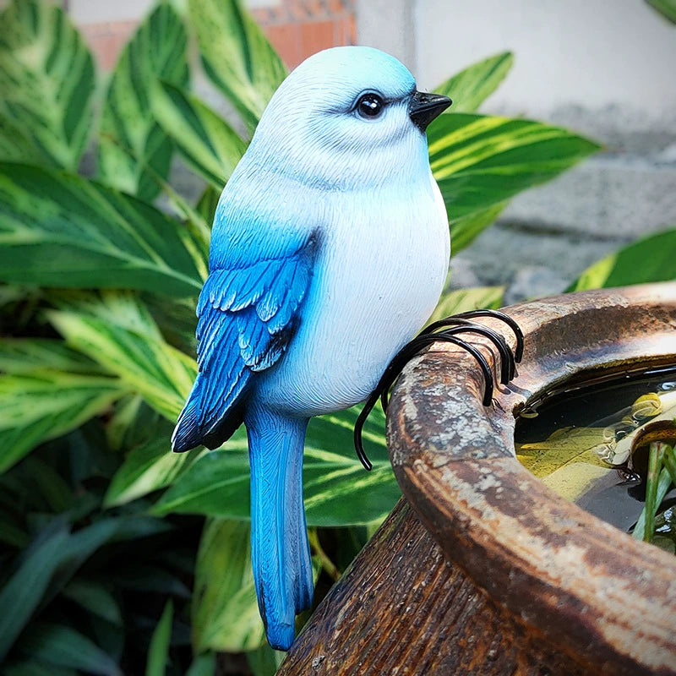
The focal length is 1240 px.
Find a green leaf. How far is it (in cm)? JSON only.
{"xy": [321, 477], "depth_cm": 46.3}
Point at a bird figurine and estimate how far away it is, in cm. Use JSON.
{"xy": [315, 287], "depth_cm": 34.2}
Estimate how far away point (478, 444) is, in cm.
29.2
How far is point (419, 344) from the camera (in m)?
0.351
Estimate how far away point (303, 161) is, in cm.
34.2
